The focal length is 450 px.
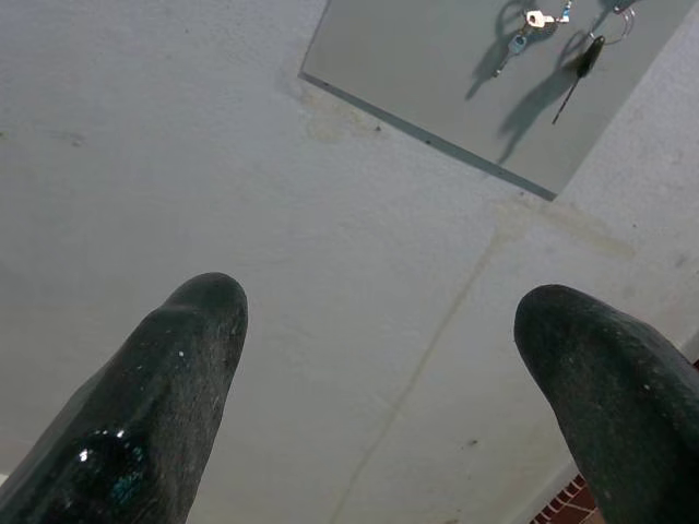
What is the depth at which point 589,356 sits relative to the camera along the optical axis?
0.253ft

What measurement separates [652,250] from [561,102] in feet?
0.65

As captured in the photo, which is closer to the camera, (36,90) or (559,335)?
(559,335)

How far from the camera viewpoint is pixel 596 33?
0.37m

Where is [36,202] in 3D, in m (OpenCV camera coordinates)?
(-0.353, -0.066, 0.492)

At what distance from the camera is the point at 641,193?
43.7cm

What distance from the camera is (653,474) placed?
6.3cm

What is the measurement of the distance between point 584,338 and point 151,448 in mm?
72

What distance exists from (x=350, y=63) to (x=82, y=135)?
0.927 feet

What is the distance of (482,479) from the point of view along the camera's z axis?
0.66 m

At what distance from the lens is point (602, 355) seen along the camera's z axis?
2.93 inches

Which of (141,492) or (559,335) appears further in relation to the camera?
(559,335)

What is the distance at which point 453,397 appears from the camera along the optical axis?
0.58 meters

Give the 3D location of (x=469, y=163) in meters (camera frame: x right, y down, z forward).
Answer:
(0.113, -0.096, 0.432)

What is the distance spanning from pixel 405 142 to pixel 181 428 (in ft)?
1.29

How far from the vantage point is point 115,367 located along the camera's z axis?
0.211ft

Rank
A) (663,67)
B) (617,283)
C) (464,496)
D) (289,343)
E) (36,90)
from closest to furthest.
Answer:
(663,67)
(36,90)
(617,283)
(289,343)
(464,496)

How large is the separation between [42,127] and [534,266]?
1.754 feet

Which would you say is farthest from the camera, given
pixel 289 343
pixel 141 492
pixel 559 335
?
pixel 289 343

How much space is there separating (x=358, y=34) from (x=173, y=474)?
39.2cm

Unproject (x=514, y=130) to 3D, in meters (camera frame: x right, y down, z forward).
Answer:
(0.150, -0.122, 0.411)

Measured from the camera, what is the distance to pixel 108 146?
0.45 meters

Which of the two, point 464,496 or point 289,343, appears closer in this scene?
point 289,343
